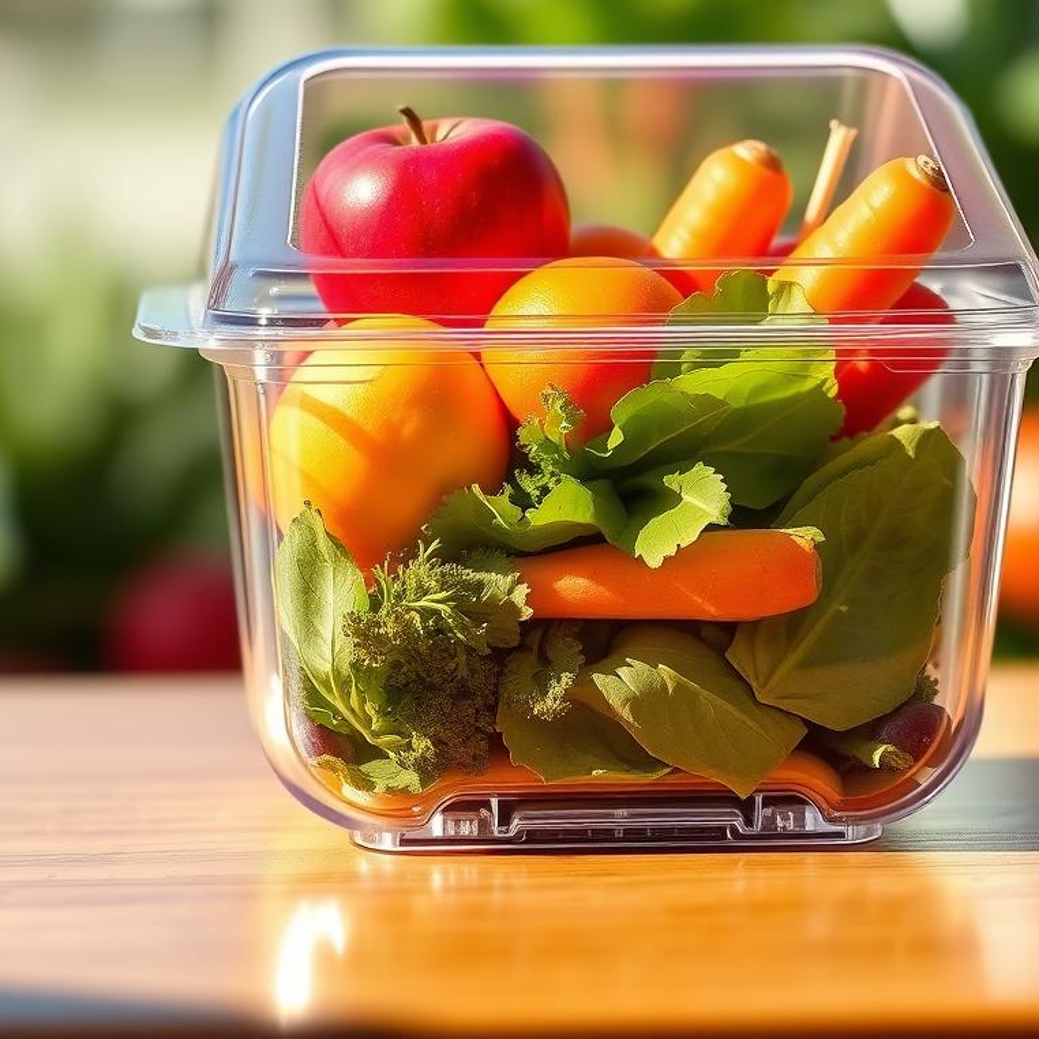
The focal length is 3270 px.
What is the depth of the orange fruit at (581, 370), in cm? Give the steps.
Endpoints: (491, 311), (672, 309)
Real size ~ 4.6 cm
Size in pixels = sqrt((672 - 491)**2 + (311 - 309)**2) = 181 px
Distance = focal length * real size / size in pixels = 3270 * 4.6 / 181 = 83.1 cm
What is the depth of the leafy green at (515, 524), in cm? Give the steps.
Endpoints: (426, 529), (624, 509)
Real size ~ 5.0 cm
Size in pixels = sqrt((624 - 426)**2 + (529 - 509)**2) = 199 px
Distance = focal length * real size / size in pixels = 3270 * 5.0 / 199 = 82.2 cm
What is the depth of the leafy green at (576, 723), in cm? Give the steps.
Endpoints: (513, 762), (666, 763)
Real size ~ 3.9 cm
Size in pixels = sqrt((666 - 513)**2 + (763 - 762)**2) = 153 px
Distance = focal length * real size / size in pixels = 3270 * 3.9 / 153 = 83.4 cm
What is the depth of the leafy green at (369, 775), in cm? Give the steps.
Endpoints: (316, 764), (438, 762)
Real size ~ 3.1 cm
Size in pixels = sqrt((438 - 316)**2 + (764 - 762)**2) = 122 px
Distance = focal length * real size / size in pixels = 3270 * 3.1 / 122 = 83.1 cm
